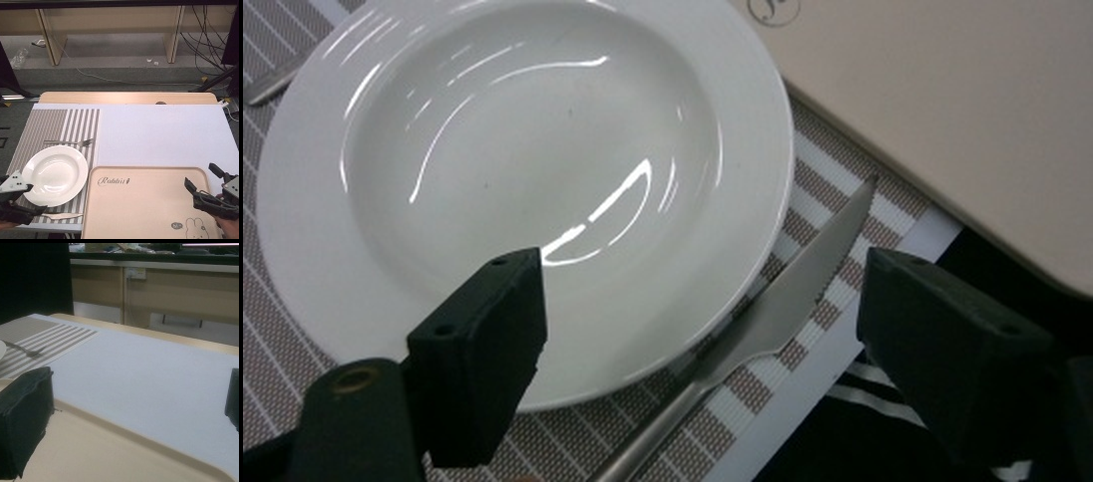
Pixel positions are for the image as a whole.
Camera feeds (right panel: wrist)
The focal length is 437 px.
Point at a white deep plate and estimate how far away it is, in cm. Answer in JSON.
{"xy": [525, 152], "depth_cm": 20.4}
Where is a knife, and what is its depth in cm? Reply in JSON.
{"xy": [786, 301], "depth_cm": 18.4}
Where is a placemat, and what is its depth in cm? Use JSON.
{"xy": [833, 201], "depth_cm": 20.1}
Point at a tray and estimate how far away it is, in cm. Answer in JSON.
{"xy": [948, 121], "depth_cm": 21.4}
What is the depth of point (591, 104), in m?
0.211
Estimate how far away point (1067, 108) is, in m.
0.218
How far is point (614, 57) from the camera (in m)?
0.212
